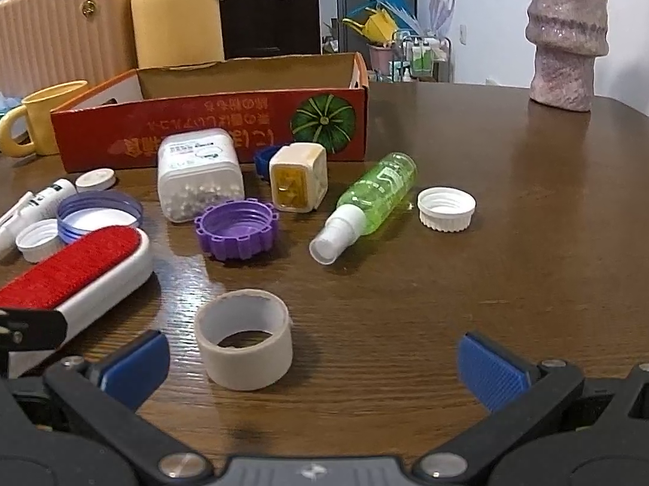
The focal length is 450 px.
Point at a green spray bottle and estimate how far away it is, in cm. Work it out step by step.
Location: (368, 201)
Opposite edges: (345, 191), (380, 226)
Size in pixels = sqrt((380 - 345)^2 + (226 - 191)^2) = 49 px
Real size: about 3.3 cm
Depth = focal length * real size / size in pixels = 450 * 3.3 / 49 = 30.3 cm
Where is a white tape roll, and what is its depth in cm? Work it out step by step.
Location: (255, 366)
Opposite edges: (199, 349), (289, 331)
Size in pixels = sqrt((289 - 199)^2 + (349 - 331)^2) = 92 px
Real size: about 3.9 cm
Depth = focal length * real size / size in pixels = 450 * 3.9 / 92 = 19.1 cm
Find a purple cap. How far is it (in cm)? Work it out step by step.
Location: (235, 228)
Opposite edges: (197, 234), (277, 226)
Size in pixels = sqrt((277 - 197)^2 + (234 - 226)^2) = 80 px
Real size: about 5.0 cm
Depth = focal length * real size / size in pixels = 450 * 5.0 / 80 = 28.1 cm
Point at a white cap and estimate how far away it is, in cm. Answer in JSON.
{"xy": [345, 226], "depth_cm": 26.5}
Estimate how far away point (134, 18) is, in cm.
58.0
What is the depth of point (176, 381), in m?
0.19
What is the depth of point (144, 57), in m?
0.60
